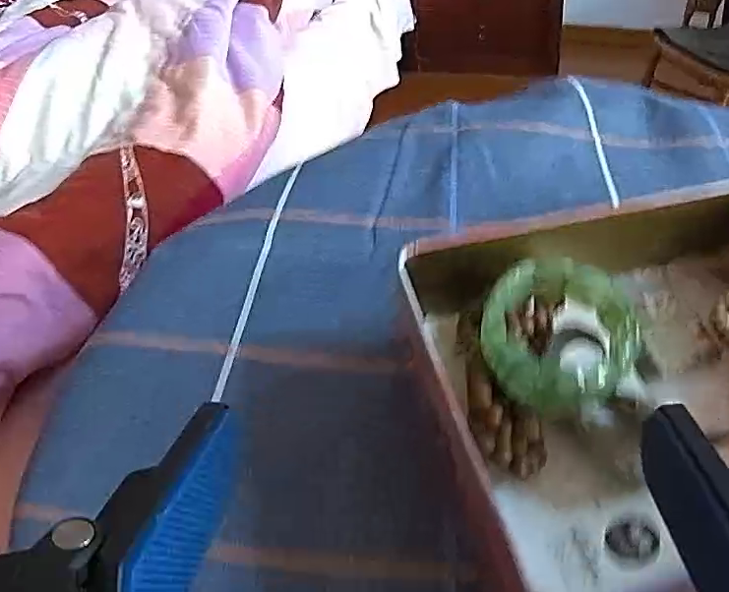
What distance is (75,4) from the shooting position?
945 mm

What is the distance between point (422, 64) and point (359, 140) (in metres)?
1.75

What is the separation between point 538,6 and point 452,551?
6.310 feet

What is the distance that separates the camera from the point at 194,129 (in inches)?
22.30

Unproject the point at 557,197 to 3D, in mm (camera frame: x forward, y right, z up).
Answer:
(311, 103, 53)

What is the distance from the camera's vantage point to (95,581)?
71 mm

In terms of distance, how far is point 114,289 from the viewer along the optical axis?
0.45 m

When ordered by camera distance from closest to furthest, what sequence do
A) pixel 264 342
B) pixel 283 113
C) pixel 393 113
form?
1. pixel 264 342
2. pixel 283 113
3. pixel 393 113

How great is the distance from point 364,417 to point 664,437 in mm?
136

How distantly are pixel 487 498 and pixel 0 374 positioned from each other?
36.7 cm

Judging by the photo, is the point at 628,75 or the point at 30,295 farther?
the point at 628,75

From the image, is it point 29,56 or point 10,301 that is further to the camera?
point 29,56

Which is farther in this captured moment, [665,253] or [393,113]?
[393,113]

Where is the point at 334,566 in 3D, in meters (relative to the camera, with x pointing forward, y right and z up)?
(0.177, -0.011, -0.085)

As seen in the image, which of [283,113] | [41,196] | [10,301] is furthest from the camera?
[283,113]

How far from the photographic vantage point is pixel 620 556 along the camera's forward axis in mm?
166

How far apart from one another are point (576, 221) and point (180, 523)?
19.4 cm

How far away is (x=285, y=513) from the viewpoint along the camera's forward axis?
7.53 inches

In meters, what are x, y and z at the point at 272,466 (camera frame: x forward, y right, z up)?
(0.206, -0.033, -0.060)

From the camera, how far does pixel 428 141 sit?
349mm

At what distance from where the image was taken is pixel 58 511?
19.0 centimetres

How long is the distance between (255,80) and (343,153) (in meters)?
0.41

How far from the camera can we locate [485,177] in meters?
0.32
